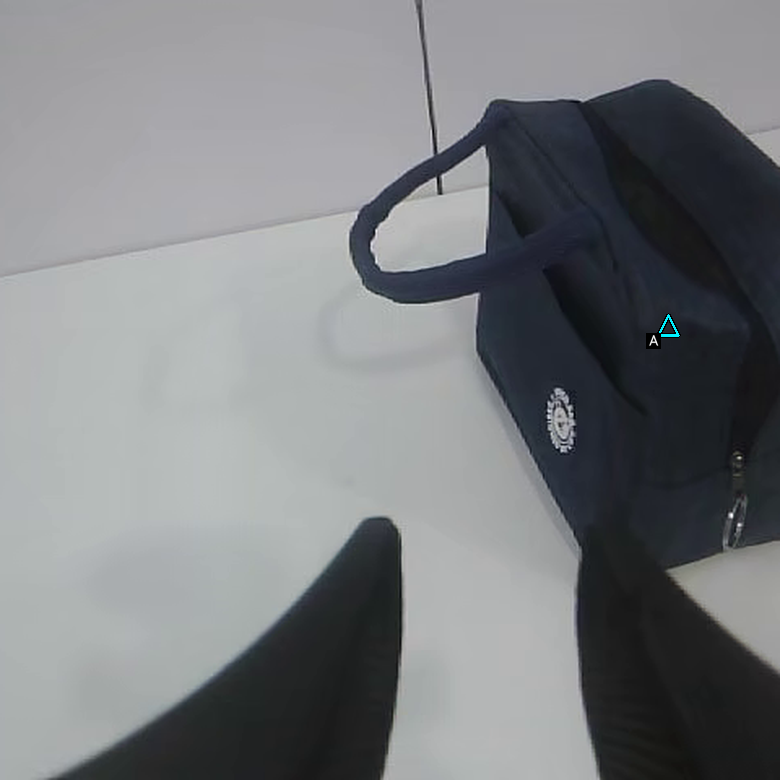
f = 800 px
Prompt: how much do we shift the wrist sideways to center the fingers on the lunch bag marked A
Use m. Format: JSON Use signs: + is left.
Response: {"left_m": -0.077}

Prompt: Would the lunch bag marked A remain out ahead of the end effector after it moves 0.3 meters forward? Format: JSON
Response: {"result": false}

